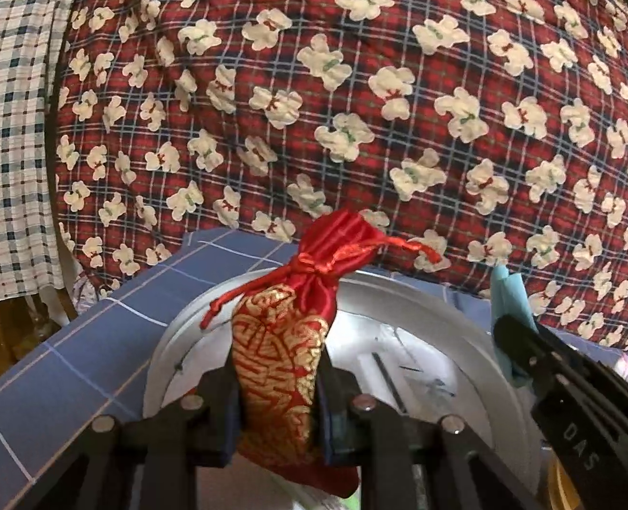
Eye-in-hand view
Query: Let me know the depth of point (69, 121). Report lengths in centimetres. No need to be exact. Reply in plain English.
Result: 44 cm, roughly.
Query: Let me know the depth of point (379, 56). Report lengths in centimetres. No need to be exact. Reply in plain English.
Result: 32 cm, roughly.
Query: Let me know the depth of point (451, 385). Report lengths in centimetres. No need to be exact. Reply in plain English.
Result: 24 cm, roughly.
